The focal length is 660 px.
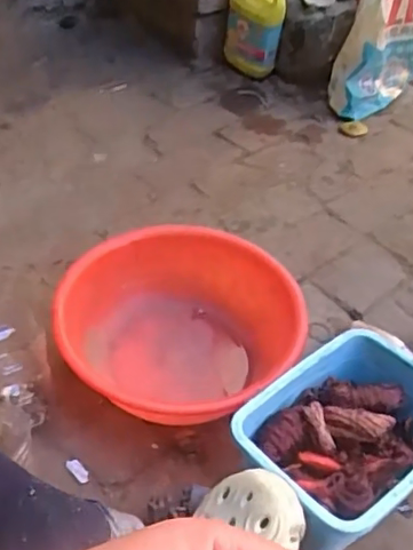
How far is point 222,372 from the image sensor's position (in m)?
1.045

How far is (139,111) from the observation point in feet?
5.086

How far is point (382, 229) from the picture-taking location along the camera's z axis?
48.09 inches

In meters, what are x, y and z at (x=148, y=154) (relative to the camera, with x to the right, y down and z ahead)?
(-0.126, -0.255, 1.424)

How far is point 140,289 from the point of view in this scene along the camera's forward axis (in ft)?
3.574

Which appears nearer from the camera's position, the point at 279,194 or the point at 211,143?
the point at 279,194

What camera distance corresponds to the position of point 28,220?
4.248 ft

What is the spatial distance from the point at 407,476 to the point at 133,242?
554 mm

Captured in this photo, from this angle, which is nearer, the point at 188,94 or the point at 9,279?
the point at 9,279

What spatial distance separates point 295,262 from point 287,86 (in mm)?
573

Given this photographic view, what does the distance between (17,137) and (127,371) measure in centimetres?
72.6

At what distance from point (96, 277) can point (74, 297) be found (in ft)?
0.160

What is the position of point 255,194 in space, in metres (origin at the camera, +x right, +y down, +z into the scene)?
(0.094, -0.154, 1.309)

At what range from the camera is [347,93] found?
4.823ft

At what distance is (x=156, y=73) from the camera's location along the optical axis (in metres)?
1.682

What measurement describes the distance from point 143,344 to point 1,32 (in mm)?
1092

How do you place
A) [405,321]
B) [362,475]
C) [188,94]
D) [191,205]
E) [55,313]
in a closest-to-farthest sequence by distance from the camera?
1. [362,475]
2. [55,313]
3. [405,321]
4. [191,205]
5. [188,94]

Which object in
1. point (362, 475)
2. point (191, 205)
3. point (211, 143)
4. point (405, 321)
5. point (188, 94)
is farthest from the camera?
point (188, 94)

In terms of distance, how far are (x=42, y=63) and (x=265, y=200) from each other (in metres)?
0.809

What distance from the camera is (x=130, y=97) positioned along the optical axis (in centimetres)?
161.2

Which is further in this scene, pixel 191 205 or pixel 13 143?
pixel 13 143

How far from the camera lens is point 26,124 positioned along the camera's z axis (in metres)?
1.517

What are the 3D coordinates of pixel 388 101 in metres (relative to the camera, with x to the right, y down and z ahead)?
(0.396, -0.377, 1.512)
